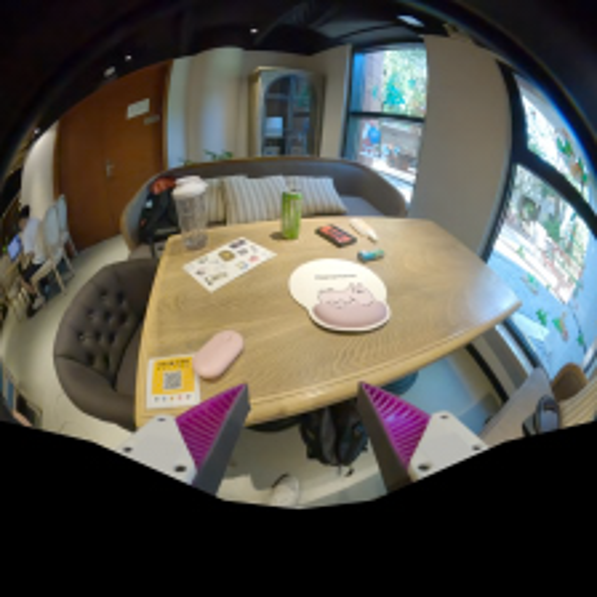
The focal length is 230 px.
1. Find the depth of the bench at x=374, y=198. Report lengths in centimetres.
~159.0 cm
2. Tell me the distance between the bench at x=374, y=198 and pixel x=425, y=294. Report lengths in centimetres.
~131.5 cm
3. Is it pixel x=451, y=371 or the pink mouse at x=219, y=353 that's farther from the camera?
pixel x=451, y=371
